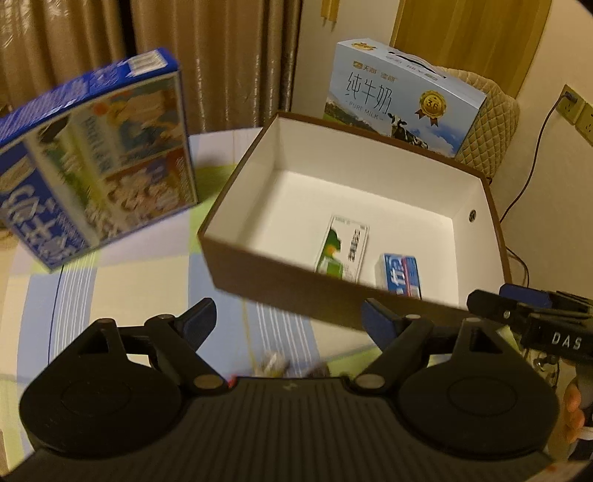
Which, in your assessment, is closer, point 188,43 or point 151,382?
point 151,382

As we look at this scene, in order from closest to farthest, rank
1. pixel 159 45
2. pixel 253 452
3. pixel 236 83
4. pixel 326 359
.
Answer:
pixel 253 452
pixel 326 359
pixel 159 45
pixel 236 83

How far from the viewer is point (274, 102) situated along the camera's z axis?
1.242 metres

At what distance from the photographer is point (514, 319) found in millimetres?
135

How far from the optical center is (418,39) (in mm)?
422

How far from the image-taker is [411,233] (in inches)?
16.23

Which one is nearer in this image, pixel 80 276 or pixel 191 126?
pixel 80 276

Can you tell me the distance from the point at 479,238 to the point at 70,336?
0.581 metres

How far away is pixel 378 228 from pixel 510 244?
25.96 inches

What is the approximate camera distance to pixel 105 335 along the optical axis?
74mm

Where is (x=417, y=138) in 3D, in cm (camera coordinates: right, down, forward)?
(21.6, -17.1, 41.9)

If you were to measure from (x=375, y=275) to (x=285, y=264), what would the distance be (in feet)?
0.595

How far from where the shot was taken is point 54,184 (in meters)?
0.222

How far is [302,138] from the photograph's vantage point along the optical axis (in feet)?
1.321

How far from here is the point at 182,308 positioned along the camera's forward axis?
312mm

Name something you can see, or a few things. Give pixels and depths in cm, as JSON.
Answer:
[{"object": "pale-blue milk case", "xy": [400, 96], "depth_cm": 39.1}, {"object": "bench", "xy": [130, 289], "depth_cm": 31.5}, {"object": "blue carton", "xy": [400, 274], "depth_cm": 33.3}, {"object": "large glossy blue milk case", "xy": [96, 159], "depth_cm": 24.4}, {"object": "green-and-white carton", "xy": [343, 250], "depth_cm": 34.7}, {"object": "open cardboard box", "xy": [478, 208], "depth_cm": 35.0}]

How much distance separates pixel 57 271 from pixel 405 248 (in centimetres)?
53.2

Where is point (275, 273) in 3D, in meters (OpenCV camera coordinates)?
(-0.013, 0.031, 0.248)
